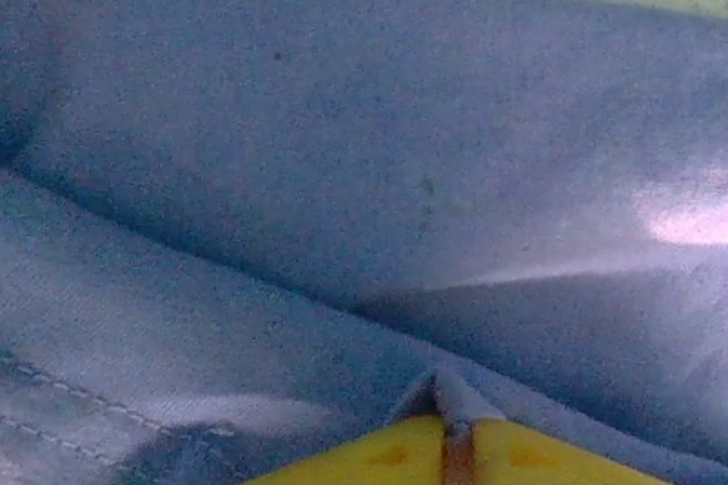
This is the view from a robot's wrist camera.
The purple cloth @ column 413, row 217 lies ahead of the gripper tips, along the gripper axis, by 0.030 metres.
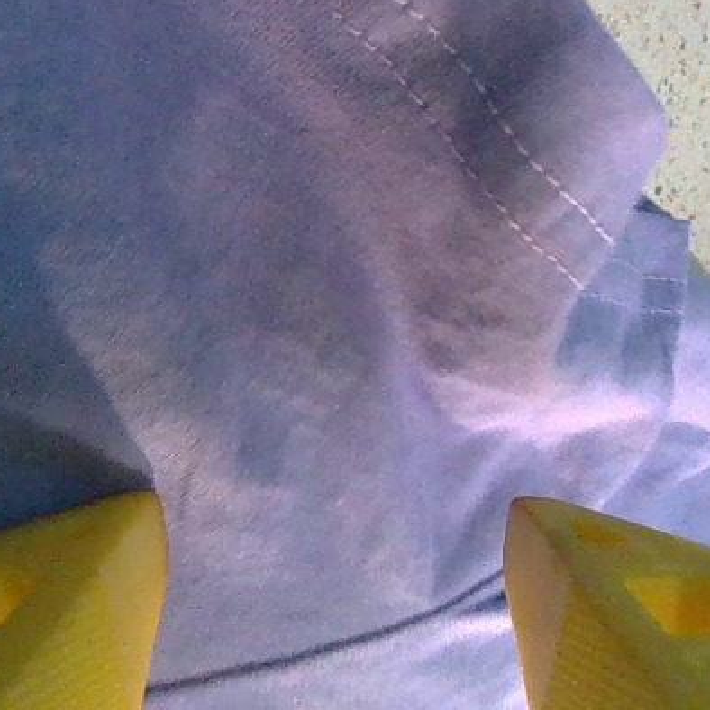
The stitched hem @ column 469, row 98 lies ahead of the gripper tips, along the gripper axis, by 0.049 metres.
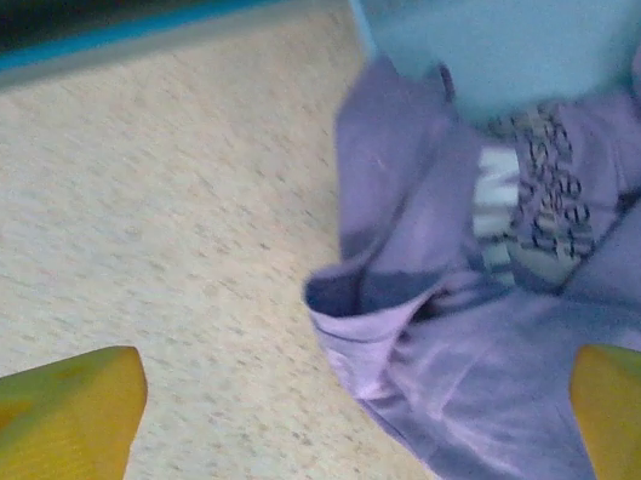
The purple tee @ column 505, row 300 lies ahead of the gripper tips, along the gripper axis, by 0.090 metres.
